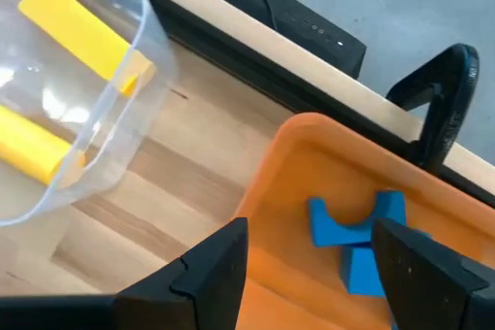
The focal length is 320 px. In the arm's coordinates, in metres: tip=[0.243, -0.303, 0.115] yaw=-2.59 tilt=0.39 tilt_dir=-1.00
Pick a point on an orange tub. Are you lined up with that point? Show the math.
Orange tub: at (287, 242)
Going straight down, the gripper lands at: (298, 206)
Error right in the picture ≈ -0.007 m
Error up in the picture ≈ -0.027 m
Picture right, in the arm's axes = (cos(yaw), sin(yaw)) = (cos(-2.59), sin(-2.59)) = (-0.852, -0.524)
Picture up, in the arm's axes = (-sin(yaw), cos(yaw)) = (0.524, -0.852)
Move = error right · picture right + error up · picture up = -0.007 · (-0.852, -0.524) + (-0.027) · (0.524, -0.852) = (-0.008, 0.027) m
Target = tip + move = (0.243, -0.303) + (-0.008, 0.027) = (0.235, -0.276) m
Length of the move = √((-0.008)² + 0.027²) = 0.028 m
Lined up (within 0.02 m)? 0.028 ≥ 0.02, so no
